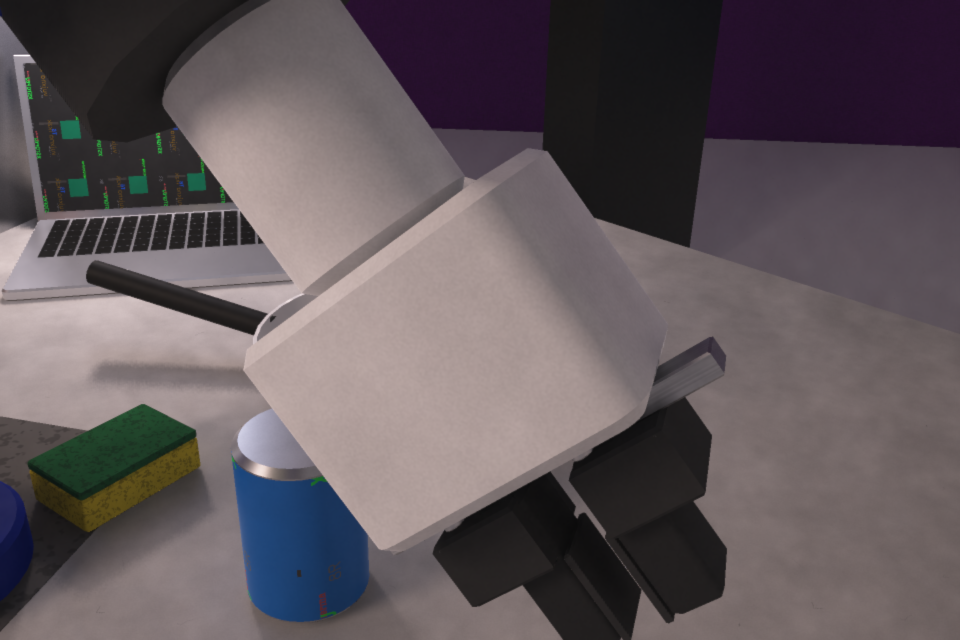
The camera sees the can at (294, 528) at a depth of 50.5 cm.
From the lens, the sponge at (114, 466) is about 61.9 cm away.
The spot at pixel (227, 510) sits 63.3 cm from the camera.
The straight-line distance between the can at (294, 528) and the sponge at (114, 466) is 18.3 cm.
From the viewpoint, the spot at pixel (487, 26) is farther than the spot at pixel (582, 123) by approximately 167.0 cm.
